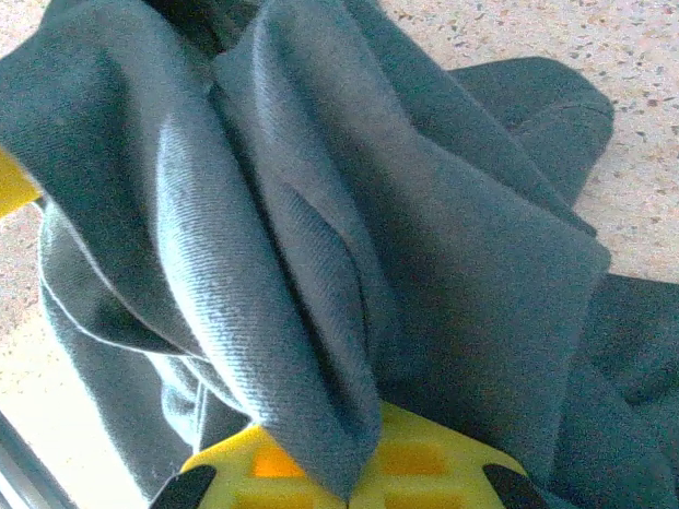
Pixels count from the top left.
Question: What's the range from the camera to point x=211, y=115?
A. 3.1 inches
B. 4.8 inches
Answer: A

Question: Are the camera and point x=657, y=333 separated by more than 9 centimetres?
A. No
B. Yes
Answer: B

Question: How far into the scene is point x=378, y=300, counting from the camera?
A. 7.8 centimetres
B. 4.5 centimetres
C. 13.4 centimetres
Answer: A

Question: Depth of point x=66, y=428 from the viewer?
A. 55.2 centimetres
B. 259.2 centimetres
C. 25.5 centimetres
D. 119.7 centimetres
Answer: C

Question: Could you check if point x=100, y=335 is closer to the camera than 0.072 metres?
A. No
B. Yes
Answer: A

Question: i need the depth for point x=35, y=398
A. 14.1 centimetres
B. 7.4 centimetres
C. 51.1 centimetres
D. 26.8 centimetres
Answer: D

